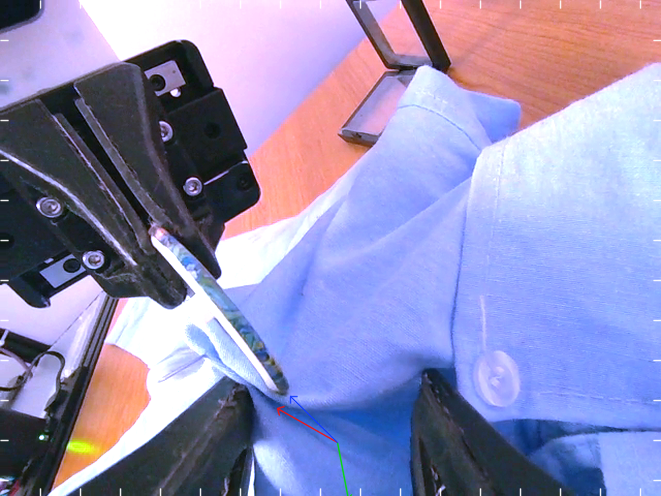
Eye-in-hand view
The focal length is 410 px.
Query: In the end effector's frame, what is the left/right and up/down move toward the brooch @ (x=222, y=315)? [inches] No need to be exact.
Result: Jog 1 inch left and 1 inch up.
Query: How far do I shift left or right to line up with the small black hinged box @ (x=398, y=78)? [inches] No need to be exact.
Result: 2 inches right or so.
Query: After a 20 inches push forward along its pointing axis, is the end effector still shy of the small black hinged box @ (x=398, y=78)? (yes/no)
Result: no
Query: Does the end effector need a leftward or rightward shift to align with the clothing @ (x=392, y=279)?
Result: I'd say right.
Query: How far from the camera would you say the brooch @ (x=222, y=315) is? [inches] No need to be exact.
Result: Its depth is about 3 inches.
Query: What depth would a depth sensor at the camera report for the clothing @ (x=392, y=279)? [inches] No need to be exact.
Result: 4 inches or so.
